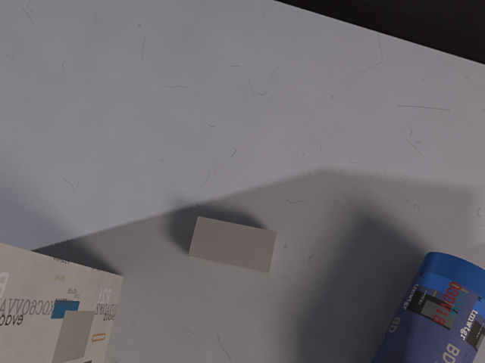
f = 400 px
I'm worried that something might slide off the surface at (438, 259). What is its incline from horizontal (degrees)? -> 60
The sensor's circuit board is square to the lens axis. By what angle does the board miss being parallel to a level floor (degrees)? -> 18
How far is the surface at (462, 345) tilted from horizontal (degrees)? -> 20
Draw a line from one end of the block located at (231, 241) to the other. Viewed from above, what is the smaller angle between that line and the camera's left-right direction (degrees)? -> 12
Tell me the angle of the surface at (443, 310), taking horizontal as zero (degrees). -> 21
